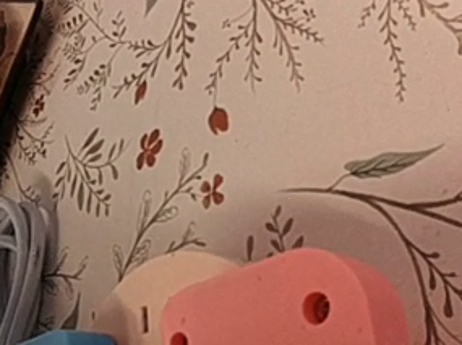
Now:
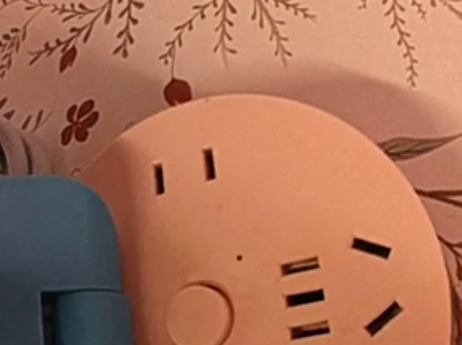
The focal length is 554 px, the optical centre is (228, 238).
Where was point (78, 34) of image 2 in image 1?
[147, 69]
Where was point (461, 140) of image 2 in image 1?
[439, 152]
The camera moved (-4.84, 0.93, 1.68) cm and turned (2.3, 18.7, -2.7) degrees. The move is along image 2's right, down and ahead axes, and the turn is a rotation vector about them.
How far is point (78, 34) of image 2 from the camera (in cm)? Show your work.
Same point in image 1: (147, 69)
Lens distortion: too large to triangulate
Estimated depth ≈ 19.7 cm
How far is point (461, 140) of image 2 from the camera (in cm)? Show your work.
Same point in image 1: (439, 152)
Lens distortion: too large to triangulate
Estimated depth ≈ 12.7 cm
